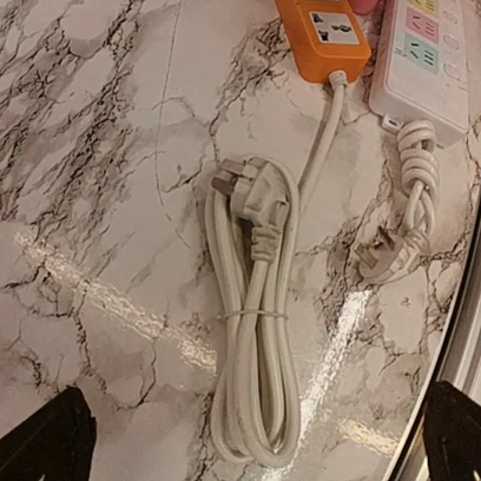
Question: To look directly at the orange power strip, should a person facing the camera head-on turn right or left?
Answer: Left

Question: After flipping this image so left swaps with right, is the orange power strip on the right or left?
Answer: Left

